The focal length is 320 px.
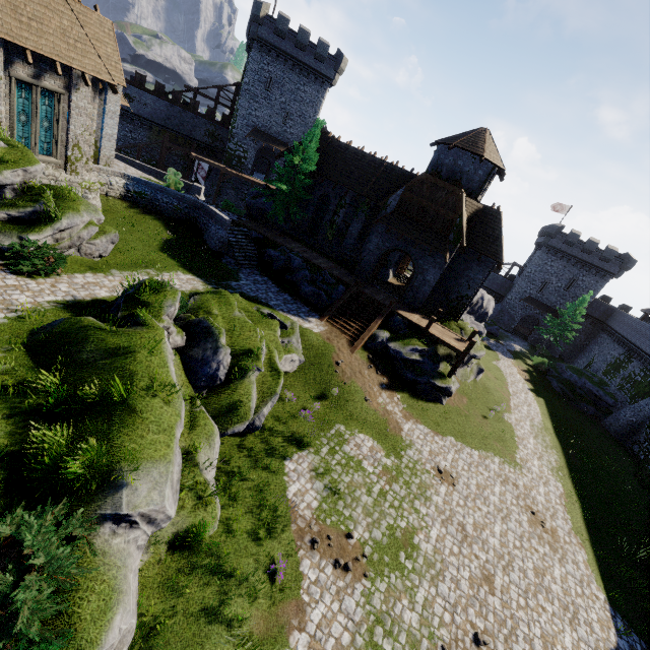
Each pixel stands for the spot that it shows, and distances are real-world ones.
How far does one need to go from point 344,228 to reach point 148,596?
90.2 feet

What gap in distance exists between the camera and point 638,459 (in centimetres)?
2919

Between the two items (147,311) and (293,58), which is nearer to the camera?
(147,311)

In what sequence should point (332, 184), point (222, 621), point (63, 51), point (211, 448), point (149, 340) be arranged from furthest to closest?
point (332, 184) → point (63, 51) → point (211, 448) → point (149, 340) → point (222, 621)

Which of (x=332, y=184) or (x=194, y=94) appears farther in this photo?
(x=194, y=94)

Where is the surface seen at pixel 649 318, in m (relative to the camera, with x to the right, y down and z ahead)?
(49.30, -1.00, 49.38)

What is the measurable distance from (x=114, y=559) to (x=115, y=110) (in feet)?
89.5

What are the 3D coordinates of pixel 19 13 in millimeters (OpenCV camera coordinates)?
(-14313, -14599, 15242)

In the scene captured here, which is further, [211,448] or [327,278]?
[327,278]

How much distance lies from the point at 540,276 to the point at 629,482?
1351 inches

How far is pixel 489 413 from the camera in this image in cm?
2480

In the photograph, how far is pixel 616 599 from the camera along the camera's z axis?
1469 centimetres

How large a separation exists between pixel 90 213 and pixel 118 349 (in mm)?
10308

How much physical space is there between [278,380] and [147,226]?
1675cm

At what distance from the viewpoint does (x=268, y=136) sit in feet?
139

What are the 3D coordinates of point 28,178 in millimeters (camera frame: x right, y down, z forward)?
(-13180, -6534, 14469)

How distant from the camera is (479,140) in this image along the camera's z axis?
24844 millimetres

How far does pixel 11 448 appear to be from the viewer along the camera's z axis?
7484 mm

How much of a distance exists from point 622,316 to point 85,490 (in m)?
61.7

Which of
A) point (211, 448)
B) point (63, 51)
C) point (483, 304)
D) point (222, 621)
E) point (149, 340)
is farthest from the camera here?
point (483, 304)

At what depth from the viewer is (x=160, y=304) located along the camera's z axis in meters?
12.6

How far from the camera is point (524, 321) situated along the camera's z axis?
60188 mm

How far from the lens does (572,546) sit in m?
16.2
